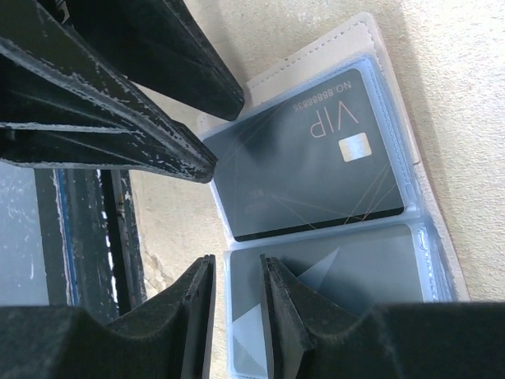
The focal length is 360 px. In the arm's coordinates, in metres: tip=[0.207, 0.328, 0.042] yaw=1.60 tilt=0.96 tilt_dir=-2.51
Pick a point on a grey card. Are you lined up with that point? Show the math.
Grey card: at (304, 179)
Going straight down, the gripper lands at: (281, 260)
Error right in the image ≈ 0.022 m
Error up in the image ≈ 0.038 m
Image right, in the arm's axes = (cos(yaw), sin(yaw)) = (cos(1.60), sin(1.60)) = (-0.029, 1.000)
Image up, in the arm's axes = (-sin(yaw), cos(yaw)) = (-1.000, -0.029)
Move = error right * image right + error up * image up = 0.022 * (-0.029, 1.000) + 0.038 * (-1.000, -0.029) = (-0.039, 0.021) m
New position = tip + move = (0.207, 0.328) + (-0.039, 0.021) = (0.168, 0.349) m
Length of the move = sqrt((-0.039)^2 + 0.021^2) = 0.044 m
Lined up (within 0.02 m)? 0.044 >= 0.02, so no
